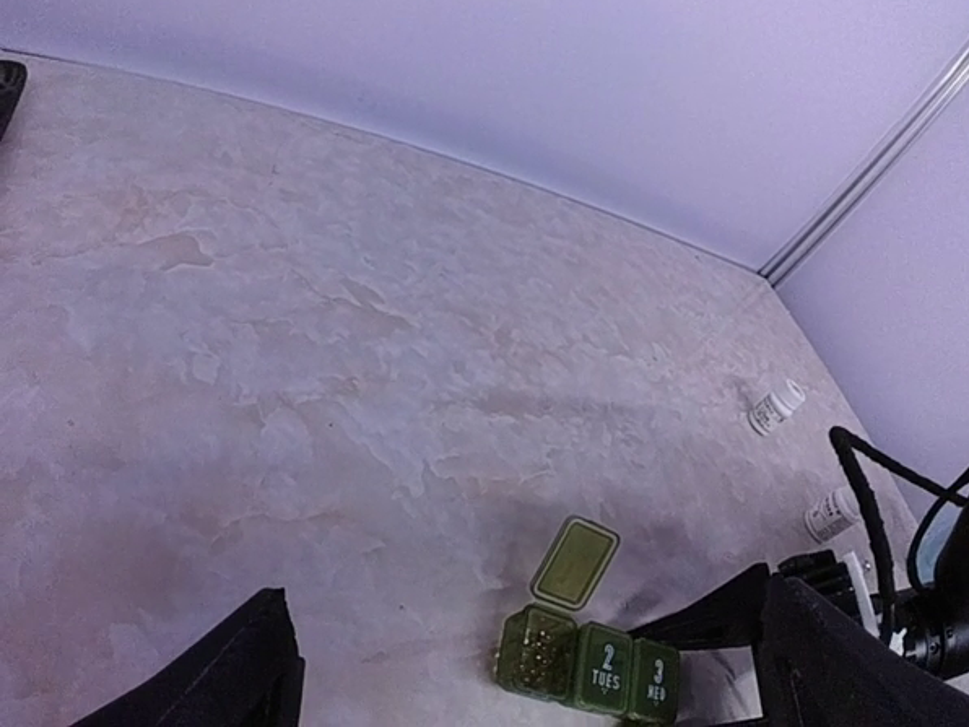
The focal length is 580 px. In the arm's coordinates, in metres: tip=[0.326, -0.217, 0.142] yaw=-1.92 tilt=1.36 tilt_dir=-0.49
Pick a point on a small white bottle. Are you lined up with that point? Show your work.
Small white bottle: at (777, 405)
Spot straight below the gripper: (331, 721)
Gap right in the picture ≈ 0.325 m
Gap up in the picture ≈ 0.279 m
Picture right, in the arm's axes = (cos(yaw), sin(yaw)) = (cos(-1.92), sin(-1.92)) = (-0.342, -0.940)
Picture up, in the arm's axes = (-sin(yaw), cos(yaw)) = (0.940, -0.342)
Move = gap right · picture right + gap up · picture up = 0.325 · (-0.342, -0.940) + 0.279 · (0.940, -0.342) = (0.151, -0.401) m
Goal = tip + move = (0.326, -0.217) + (0.151, -0.401) = (0.477, -0.618) m
Distance to move = √(0.151² + (-0.401)²) = 0.428 m
Lined up (within 0.02 m)? 0.428 ≥ 0.02, so no
